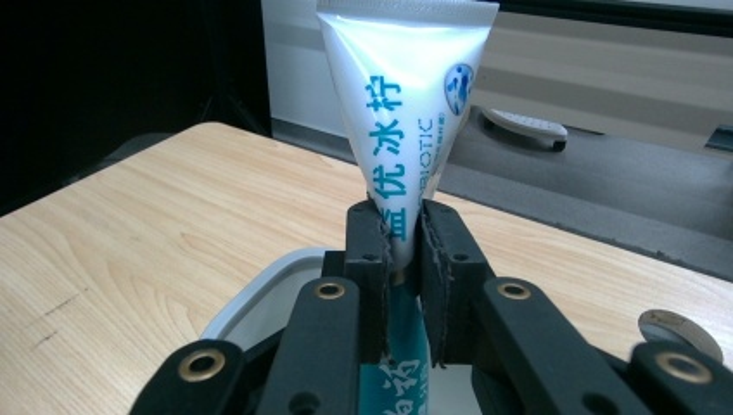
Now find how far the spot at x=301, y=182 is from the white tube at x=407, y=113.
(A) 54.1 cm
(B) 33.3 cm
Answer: (B) 33.3 cm
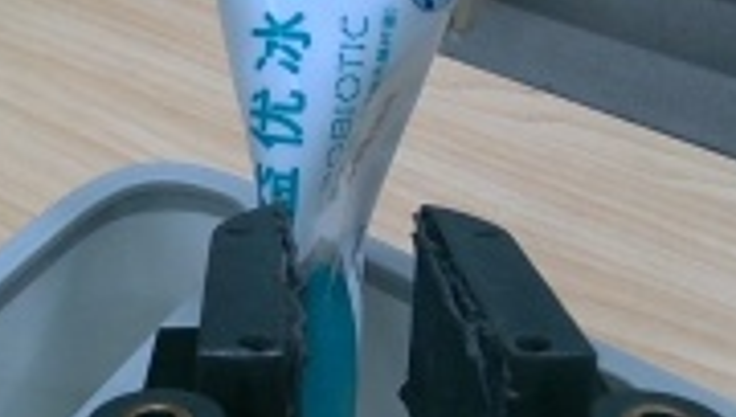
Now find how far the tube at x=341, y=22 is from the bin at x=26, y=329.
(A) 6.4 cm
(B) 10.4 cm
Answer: (B) 10.4 cm
